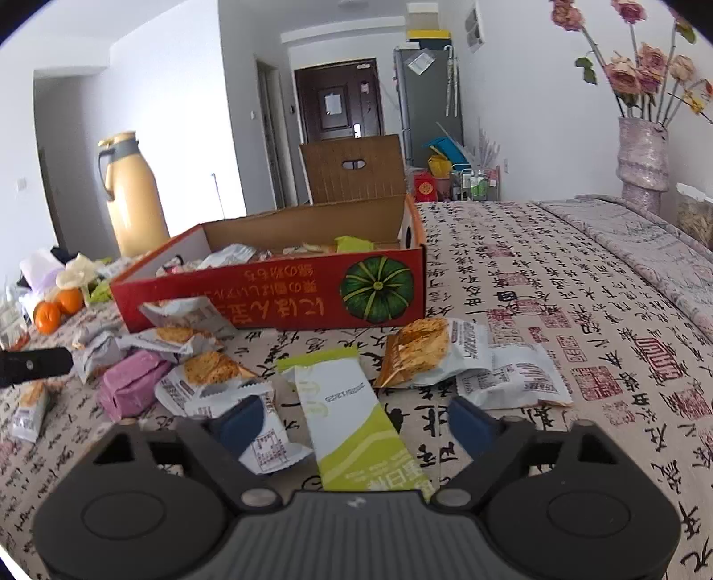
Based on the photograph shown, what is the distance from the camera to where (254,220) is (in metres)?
0.467

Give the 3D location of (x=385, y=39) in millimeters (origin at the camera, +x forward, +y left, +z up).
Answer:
(3350, -388, 3928)

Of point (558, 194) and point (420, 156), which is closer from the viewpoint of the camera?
point (558, 194)

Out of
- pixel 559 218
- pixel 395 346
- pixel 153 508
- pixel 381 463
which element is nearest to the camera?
pixel 153 508

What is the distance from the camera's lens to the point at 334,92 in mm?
3920

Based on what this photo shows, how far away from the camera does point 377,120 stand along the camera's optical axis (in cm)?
410.7

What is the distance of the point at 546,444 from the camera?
0.074 metres

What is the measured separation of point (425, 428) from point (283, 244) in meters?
0.381

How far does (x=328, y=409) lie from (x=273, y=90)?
14.544 ft

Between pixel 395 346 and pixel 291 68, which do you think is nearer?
pixel 395 346

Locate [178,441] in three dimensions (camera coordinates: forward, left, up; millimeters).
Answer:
(73, 47, -31)

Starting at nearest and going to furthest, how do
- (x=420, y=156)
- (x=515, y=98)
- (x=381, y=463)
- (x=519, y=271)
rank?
1. (x=381, y=463)
2. (x=519, y=271)
3. (x=515, y=98)
4. (x=420, y=156)

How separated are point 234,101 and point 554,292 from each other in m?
3.084

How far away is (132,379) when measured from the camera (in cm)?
21.7

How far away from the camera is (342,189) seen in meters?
1.194

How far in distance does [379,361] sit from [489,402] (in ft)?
0.294

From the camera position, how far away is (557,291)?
30.5 centimetres

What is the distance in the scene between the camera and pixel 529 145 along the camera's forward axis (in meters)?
1.291

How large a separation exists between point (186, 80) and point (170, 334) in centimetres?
311.7

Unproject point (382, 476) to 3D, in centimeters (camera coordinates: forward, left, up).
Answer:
(13.9, -1.1, -7.0)

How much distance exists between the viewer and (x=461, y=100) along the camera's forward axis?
95.18 inches

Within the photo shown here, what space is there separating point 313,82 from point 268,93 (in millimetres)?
934

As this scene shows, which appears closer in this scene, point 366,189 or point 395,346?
point 395,346
